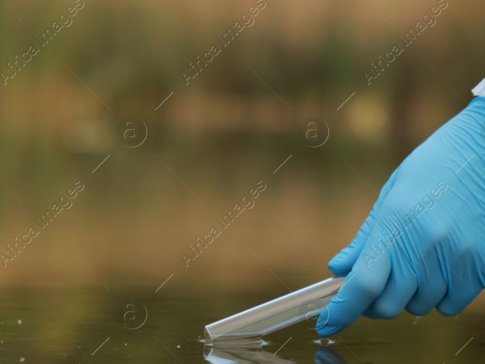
Input: I'm about to grab the glass test tube. How wide is it (millimetres)? No need to be exact.
Output: About 16 millimeters.
Input: Find the depth of the glass test tube. (in millimetres) No need to be exact.
Output: About 615 millimeters.
Input: In this picture, how far from the camera is the blue nitrile glove (millimetres)? No need to be exact.
Output: About 614 millimeters.
